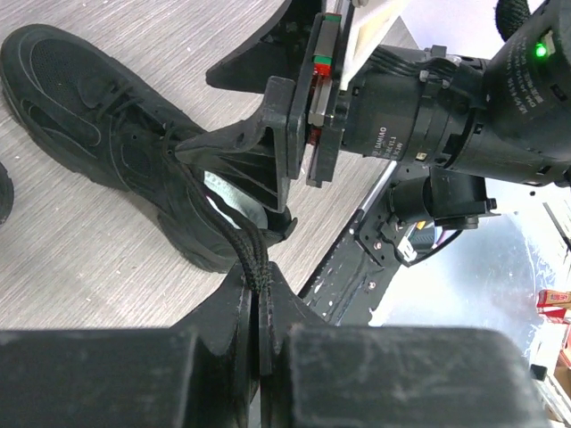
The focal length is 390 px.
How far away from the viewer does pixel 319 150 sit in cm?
19.6

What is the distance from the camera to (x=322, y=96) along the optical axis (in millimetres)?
163

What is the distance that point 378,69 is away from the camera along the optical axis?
0.606ft

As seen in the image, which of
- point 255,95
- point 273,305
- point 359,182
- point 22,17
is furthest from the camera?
point 359,182

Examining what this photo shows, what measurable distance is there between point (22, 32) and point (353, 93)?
0.26 meters

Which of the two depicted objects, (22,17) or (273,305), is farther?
(22,17)

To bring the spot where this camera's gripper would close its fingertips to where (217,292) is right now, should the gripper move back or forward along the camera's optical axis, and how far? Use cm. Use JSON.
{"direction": "back", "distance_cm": 4.7}

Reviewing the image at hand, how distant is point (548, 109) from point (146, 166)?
0.26m

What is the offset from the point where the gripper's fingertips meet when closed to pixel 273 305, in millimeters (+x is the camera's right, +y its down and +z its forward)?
(10, 3, -58)

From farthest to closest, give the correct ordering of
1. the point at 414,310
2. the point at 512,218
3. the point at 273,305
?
the point at 512,218, the point at 414,310, the point at 273,305

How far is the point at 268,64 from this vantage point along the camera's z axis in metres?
0.24

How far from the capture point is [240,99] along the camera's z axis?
44.9 cm

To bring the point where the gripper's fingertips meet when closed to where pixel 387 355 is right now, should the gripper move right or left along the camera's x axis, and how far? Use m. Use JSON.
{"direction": "right", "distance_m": 0.022}

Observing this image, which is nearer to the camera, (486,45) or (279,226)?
(279,226)

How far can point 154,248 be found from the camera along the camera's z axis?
373 millimetres

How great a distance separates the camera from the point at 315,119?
0.537 feet

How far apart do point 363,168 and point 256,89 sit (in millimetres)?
322

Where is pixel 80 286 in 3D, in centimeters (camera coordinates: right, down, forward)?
(-18.3, 6.5, 33.1)

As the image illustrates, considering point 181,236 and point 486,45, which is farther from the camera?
point 486,45

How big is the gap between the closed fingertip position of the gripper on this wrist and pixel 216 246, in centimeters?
20.1

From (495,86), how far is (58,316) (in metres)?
0.35

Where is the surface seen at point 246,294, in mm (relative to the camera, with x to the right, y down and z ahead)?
(-10, 21, 99)

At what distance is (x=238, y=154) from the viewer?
0.22 meters

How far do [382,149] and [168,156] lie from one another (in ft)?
0.57

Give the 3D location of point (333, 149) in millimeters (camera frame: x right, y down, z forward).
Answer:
(23, -32, 193)

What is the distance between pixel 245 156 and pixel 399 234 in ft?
1.33

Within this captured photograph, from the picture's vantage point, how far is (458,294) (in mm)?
654
